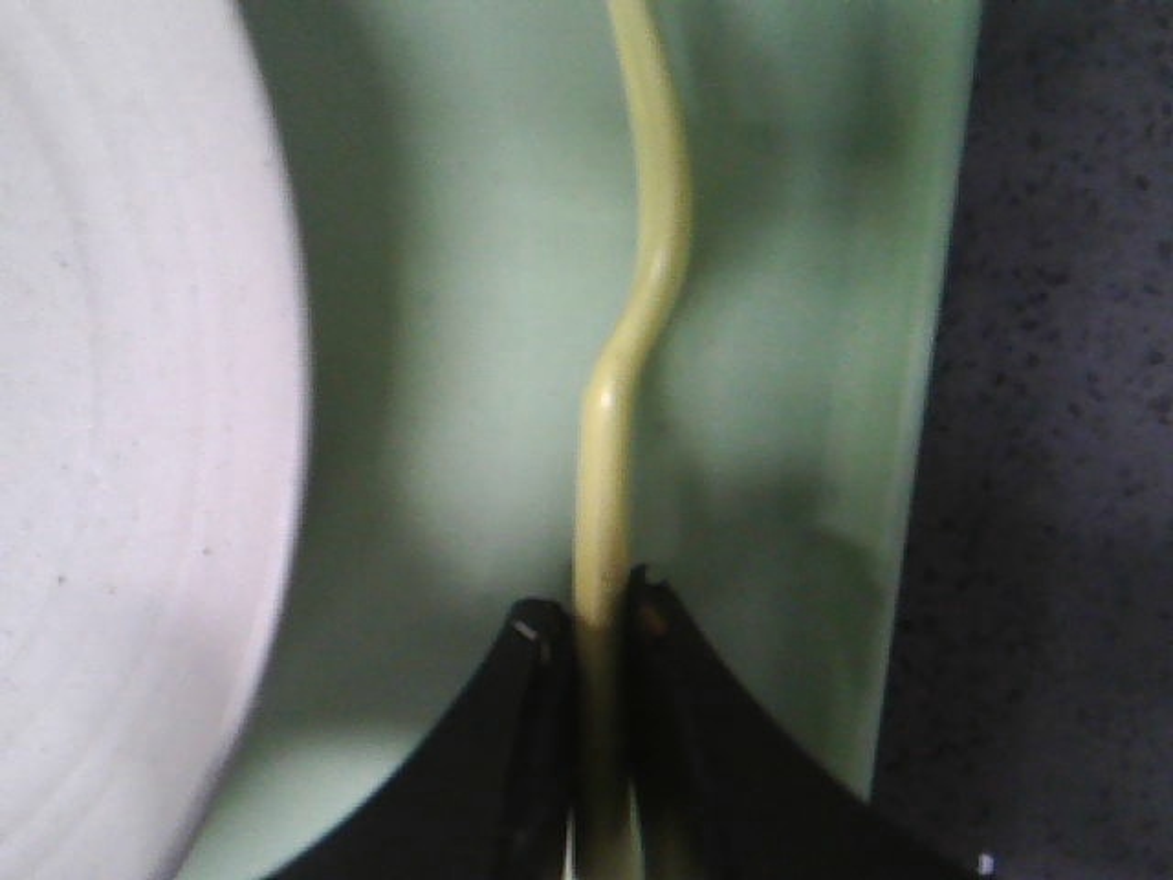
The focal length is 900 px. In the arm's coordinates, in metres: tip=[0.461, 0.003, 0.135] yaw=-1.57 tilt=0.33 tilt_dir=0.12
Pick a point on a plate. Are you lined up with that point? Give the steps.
Plate: pixel (153, 358)
Spot straight below the gripper: (603, 666)
Gap right in the picture ≈ -0.063 m
Gap up in the picture ≈ 0.041 m
Picture right, in the arm's axes = (cos(yaw), sin(yaw)) = (cos(-1.57), sin(-1.57)) = (0.001, -1.000)
Picture up, in the arm's axes = (-sin(yaw), cos(yaw)) = (1.000, 0.001)
Move = gap right × picture right + gap up × picture up = -0.063 × (0.001, -1.000) + 0.041 × (1.000, 0.001) = (0.041, 0.063) m
Target = tip + move = (0.461, 0.003) + (0.041, 0.063) = (0.502, 0.066) m
Length of the move = √(0.041² + 0.063²) = 0.075 m
Lined up (within 0.02 m)? 0.075 ≥ 0.02, so no
